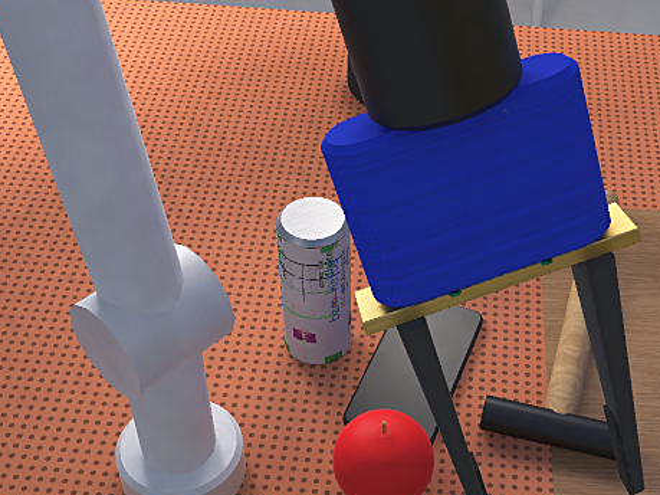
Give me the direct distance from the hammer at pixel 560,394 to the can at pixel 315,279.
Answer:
200 mm
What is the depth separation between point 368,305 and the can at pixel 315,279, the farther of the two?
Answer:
394 mm
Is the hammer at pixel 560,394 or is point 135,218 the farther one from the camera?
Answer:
the hammer at pixel 560,394
